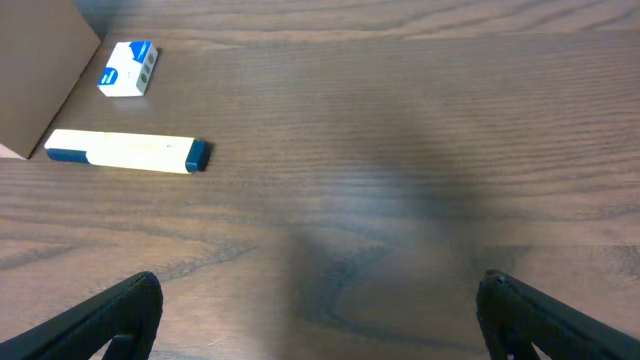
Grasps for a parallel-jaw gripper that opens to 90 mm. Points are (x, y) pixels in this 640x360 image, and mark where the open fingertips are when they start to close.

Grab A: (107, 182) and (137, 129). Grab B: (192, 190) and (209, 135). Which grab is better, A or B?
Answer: A

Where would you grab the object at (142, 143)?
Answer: [[115, 182], [141, 130]]

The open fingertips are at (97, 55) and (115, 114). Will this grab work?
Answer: No

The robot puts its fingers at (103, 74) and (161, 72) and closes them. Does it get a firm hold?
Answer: Yes

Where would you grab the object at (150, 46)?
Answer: [[100, 112], [166, 40]]

